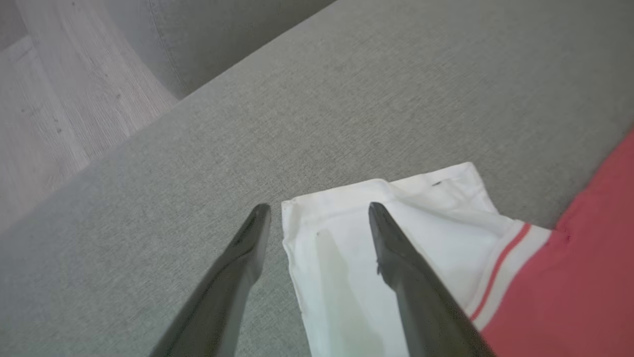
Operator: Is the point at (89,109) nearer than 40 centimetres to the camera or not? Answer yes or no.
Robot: no
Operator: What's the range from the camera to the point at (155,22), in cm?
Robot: 27.1 centimetres
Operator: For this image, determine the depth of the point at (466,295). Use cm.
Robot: 13.1 centimetres
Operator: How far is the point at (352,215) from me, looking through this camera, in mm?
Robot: 153 millimetres
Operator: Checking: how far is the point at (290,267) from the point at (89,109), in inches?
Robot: 28.6 inches
